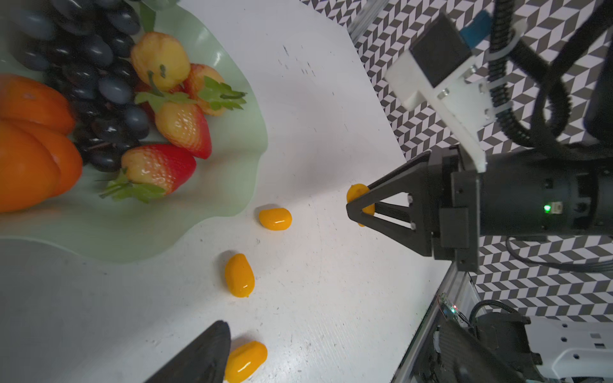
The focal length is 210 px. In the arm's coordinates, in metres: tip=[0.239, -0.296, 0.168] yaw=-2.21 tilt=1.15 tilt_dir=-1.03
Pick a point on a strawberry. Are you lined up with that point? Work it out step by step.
Strawberry: at (158, 166)
Going straight down, the gripper lands at: (216, 331)
Offset right in the image ≈ -0.083 m
Offset up in the image ≈ 0.103 m
Image right, in the arm's axes = (cos(yaw), sin(yaw)) = (cos(-2.21), sin(-2.21)) = (-0.597, -0.803)
Image up, in the arm's axes = (-sin(yaw), cos(yaw)) = (0.803, -0.597)
Move = offset right × image right + offset up × image up = -0.083 × (-0.597, -0.803) + 0.103 × (0.803, -0.597) = (0.132, 0.005) m
New position = tip + move = (0.239, -0.296) + (0.132, 0.005) = (0.371, -0.291) m
Distance to move = √(0.132² + 0.005²) = 0.132 m
Lined up (within 0.02 m)? 0.132 ≥ 0.02, so no
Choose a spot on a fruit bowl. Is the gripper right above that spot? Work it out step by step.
Fruit bowl: at (122, 232)
Going straight down, the gripper lands at: (216, 331)
Offset right in the image ≈ -0.085 m
Offset up in the image ≈ 0.050 m
Image right, in the arm's axes = (cos(yaw), sin(yaw)) = (cos(-2.21), sin(-2.21)) = (-0.597, -0.803)
Image up, in the arm's axes = (-sin(yaw), cos(yaw)) = (0.803, -0.597)
Move = offset right × image right + offset up × image up = -0.085 × (-0.597, -0.803) + 0.050 × (0.803, -0.597) = (0.091, 0.038) m
New position = tip + move = (0.239, -0.296) + (0.091, 0.038) = (0.330, -0.258) m
Distance to move = √(0.091² + 0.038²) = 0.099 m
Lined up (within 0.02 m)? 0.099 ≥ 0.02, so no
